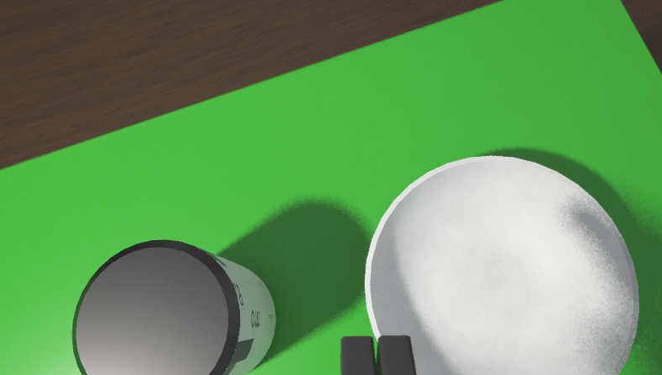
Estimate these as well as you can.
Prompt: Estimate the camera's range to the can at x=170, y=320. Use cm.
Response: Roughly 21.9 centimeters from the viewpoint.

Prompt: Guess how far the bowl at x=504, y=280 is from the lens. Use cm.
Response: Roughly 31.9 centimeters from the viewpoint.

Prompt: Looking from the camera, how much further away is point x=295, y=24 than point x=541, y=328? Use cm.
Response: It's 81.9 centimeters farther away.

